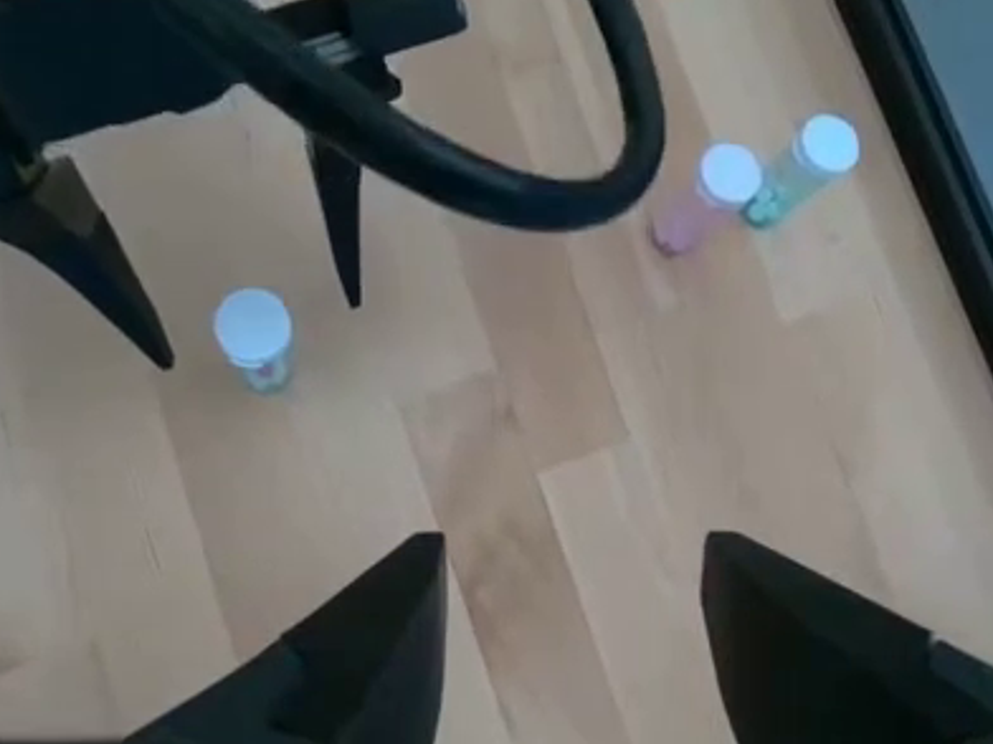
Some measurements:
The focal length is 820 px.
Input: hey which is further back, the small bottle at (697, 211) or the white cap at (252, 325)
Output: The small bottle.
